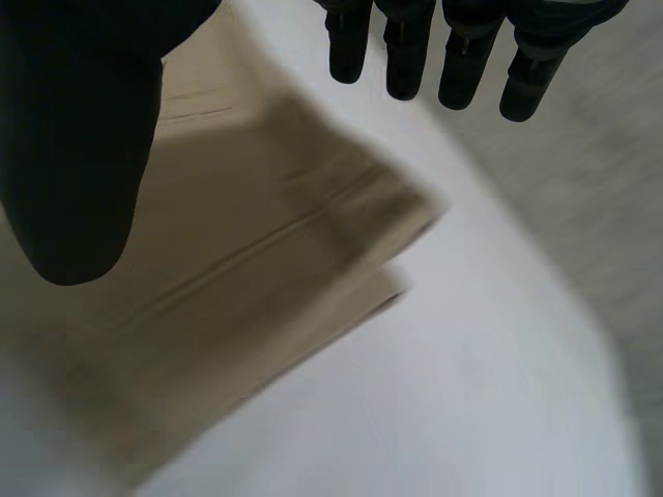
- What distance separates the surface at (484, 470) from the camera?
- 236 millimetres.
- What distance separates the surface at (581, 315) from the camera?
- 516 millimetres.
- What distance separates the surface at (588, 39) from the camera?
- 507 millimetres.
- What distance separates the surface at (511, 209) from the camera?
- 575 millimetres.
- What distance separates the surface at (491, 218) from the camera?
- 488 millimetres.
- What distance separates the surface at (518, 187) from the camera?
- 609 millimetres.
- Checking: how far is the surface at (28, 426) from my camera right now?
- 124 millimetres.
